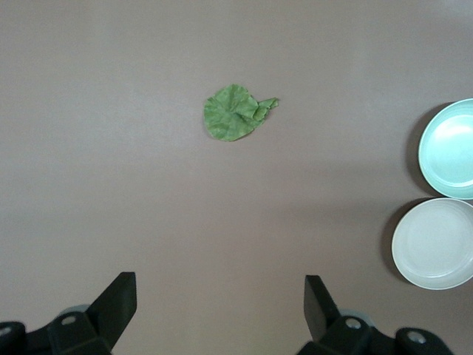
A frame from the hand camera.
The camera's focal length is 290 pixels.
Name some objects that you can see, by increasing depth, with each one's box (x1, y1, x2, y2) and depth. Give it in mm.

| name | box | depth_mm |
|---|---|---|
| turquoise bowl | [418, 98, 473, 200] | 576 |
| green leaf | [204, 84, 278, 141] | 580 |
| white bowl | [392, 198, 473, 290] | 602 |

